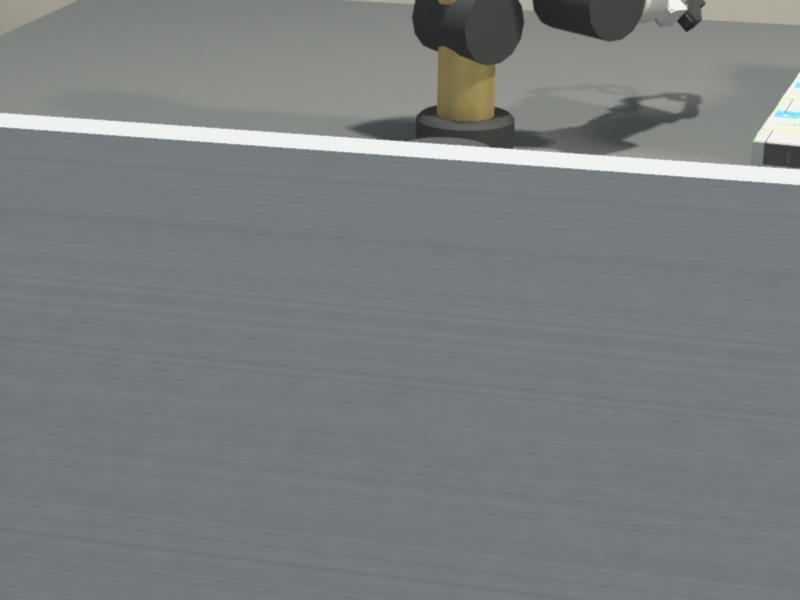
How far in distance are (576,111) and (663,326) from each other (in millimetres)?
1229

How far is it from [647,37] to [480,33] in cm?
64.4

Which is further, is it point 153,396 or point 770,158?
point 770,158

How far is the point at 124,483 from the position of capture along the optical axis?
0.733 metres

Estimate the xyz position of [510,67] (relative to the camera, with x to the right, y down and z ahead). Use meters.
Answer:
(0.128, -0.270, 2.060)

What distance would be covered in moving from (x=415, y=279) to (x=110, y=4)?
1.806m

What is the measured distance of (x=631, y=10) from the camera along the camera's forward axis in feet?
5.413

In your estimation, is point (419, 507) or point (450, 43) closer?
point (419, 507)

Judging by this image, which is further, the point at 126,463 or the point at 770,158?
the point at 770,158

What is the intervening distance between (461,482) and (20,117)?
22.7cm

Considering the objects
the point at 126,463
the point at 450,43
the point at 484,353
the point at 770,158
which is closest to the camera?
the point at 484,353

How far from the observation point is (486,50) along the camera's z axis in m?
1.648

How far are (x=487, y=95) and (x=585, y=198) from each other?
3.425 ft

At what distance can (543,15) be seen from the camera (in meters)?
1.675

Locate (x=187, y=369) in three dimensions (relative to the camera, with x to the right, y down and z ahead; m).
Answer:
(-0.085, 0.028, 0.709)

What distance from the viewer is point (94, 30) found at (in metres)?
2.229

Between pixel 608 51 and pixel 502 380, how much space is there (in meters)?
1.521

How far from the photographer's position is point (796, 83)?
3.516 ft

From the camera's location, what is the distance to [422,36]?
168.3 cm

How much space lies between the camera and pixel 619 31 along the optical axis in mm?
1648

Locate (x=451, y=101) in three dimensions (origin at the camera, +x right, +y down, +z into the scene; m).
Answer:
(0.049, -0.188, 1.678)

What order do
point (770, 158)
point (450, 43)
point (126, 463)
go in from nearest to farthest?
point (126, 463) → point (770, 158) → point (450, 43)

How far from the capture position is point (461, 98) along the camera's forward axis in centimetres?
167.4
